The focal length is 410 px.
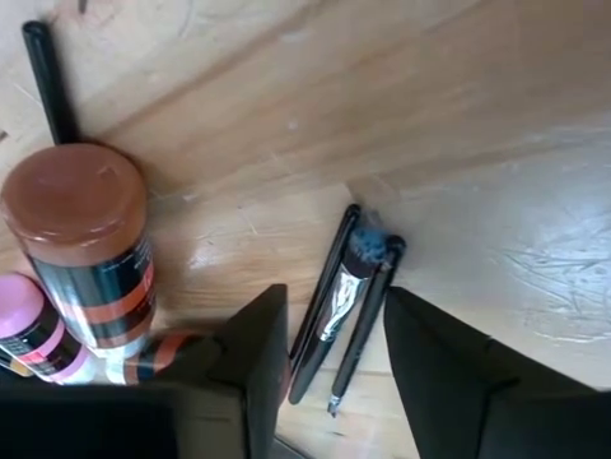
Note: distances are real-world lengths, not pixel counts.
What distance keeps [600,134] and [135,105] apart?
9.3cm

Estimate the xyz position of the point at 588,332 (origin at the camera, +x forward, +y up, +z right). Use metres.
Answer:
(0.100, -0.025, 0.068)

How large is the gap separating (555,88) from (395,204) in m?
0.037

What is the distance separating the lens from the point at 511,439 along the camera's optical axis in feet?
0.177

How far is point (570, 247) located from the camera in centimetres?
8.4

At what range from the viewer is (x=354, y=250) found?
0.100 meters

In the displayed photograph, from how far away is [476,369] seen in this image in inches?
2.51

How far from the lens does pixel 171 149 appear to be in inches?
4.10

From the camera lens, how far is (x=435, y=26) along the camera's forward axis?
0.204ft

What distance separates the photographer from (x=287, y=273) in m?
0.128

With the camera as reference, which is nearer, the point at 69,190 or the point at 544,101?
the point at 544,101

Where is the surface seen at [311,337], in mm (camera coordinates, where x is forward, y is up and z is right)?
(141, -37, 2)

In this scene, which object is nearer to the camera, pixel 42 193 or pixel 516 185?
pixel 516 185

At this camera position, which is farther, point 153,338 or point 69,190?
point 153,338

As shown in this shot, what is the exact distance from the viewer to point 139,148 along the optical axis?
108mm

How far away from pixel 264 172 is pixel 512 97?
0.054 m

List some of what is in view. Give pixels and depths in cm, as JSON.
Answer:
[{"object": "brown-capped bottle", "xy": [82, 242], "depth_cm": 9.8}, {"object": "brush handles", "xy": [323, 324], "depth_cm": 13.0}, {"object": "pink-capped bottle", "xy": [12, 318], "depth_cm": 21.2}]

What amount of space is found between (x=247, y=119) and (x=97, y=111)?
43mm
